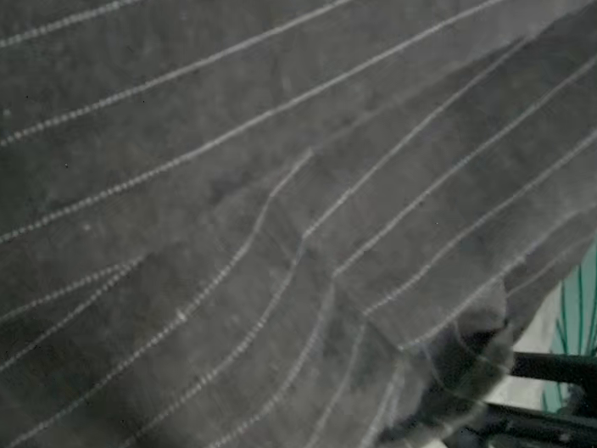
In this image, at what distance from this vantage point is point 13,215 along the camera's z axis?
73mm

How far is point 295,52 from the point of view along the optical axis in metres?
0.098

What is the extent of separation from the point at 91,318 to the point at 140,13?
43mm

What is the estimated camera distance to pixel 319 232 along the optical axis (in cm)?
12.4

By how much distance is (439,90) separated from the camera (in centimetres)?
14.1

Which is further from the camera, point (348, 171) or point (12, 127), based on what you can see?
point (348, 171)

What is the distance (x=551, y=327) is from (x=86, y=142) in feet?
2.185

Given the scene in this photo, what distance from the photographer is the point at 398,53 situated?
0.112m

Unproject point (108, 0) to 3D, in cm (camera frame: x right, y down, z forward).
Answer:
(-2.7, -3.0, 7.9)

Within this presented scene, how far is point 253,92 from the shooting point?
9.3 cm

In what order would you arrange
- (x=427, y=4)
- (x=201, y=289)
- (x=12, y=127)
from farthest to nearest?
(x=427, y=4)
(x=201, y=289)
(x=12, y=127)

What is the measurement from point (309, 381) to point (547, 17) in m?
0.080

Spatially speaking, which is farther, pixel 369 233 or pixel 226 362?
pixel 369 233

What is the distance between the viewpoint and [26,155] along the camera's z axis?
7.4cm

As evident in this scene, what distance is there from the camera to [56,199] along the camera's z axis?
76 mm

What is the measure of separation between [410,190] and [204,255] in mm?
59

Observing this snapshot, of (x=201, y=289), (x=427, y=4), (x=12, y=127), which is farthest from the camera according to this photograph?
(x=427, y=4)

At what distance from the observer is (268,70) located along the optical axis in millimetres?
95

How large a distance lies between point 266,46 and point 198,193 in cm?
2.4

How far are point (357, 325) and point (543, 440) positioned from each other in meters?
0.128

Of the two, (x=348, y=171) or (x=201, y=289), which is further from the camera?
(x=348, y=171)

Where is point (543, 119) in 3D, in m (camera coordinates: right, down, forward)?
(0.051, -0.022, 0.156)

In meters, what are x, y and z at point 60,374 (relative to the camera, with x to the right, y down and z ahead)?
(-0.034, 0.021, 0.078)
